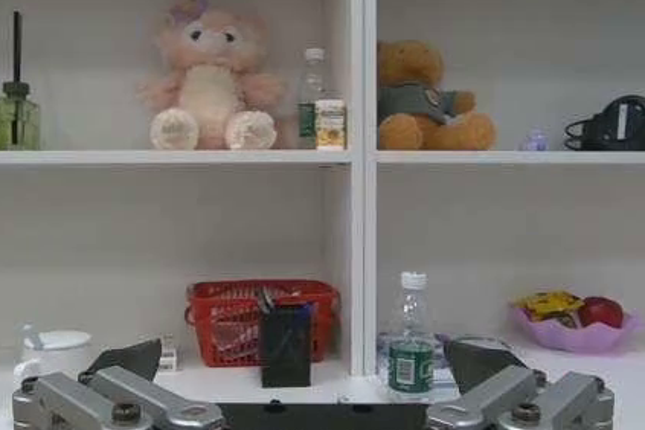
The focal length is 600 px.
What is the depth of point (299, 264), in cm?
115.0
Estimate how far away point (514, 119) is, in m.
1.19
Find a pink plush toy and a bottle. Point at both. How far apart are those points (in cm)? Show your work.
Pink plush toy: pixel (215, 99), depth ≈ 97.3 cm
Bottle: pixel (412, 340), depth ≈ 76.3 cm
Gap across the image ≈ 44.3 cm
Depth gap = 97.3 − 76.3 = 21.0 cm
Straight-line distance = √(gap across the image² + depth gap²) = √(44.3² + 21.0²) = 49.0 cm
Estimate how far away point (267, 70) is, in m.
1.12
